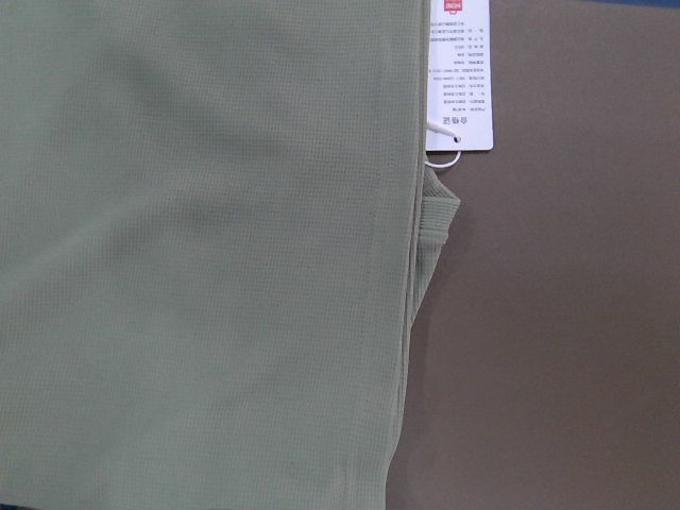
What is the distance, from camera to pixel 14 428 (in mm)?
273

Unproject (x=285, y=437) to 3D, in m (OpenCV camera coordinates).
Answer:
(-0.031, 0.101, 0.270)

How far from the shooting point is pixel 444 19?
28.5 cm

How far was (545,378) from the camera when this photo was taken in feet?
0.89

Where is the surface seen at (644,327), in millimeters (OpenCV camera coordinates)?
(168, 41, 272)

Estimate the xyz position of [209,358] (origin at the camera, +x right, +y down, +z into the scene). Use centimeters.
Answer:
(-7.4, 5.9, 27.5)

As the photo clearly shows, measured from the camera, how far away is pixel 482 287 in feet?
0.91

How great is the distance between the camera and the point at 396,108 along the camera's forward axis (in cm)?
27.7

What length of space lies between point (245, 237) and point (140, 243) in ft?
0.20

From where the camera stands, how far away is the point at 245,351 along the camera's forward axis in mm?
275

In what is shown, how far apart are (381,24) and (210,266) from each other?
6.59 inches

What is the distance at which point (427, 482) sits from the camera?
0.27m

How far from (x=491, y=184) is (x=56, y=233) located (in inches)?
9.84

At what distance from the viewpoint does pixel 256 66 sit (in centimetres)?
28.2

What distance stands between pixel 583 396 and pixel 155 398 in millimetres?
238

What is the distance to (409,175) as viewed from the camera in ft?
0.90

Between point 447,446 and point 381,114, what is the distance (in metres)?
0.19

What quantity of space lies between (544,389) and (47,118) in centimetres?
32.3
